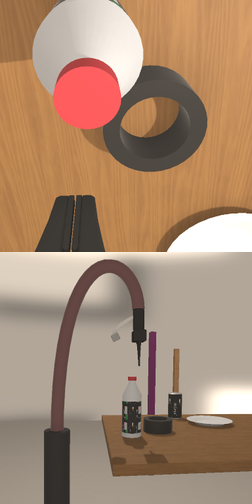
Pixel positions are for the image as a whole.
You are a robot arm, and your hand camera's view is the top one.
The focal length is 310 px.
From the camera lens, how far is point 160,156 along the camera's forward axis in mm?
356

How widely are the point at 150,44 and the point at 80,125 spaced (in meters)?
0.223

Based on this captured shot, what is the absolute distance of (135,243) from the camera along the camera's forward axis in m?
0.486

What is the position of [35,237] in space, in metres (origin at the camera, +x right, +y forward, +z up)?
(-0.138, 0.460, -0.170)

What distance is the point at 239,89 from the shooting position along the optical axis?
377 mm

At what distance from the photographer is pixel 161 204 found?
0.452 meters

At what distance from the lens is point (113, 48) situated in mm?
161

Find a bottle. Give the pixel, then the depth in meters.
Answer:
[87,77], 0.131 meters

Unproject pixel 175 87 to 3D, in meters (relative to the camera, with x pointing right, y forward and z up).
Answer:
(0.049, 0.315, 0.038)

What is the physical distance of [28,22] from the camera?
0.315 m

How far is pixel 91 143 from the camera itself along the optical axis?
1.286 ft

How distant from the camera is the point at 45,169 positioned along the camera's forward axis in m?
0.404

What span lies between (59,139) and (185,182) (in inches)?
7.26
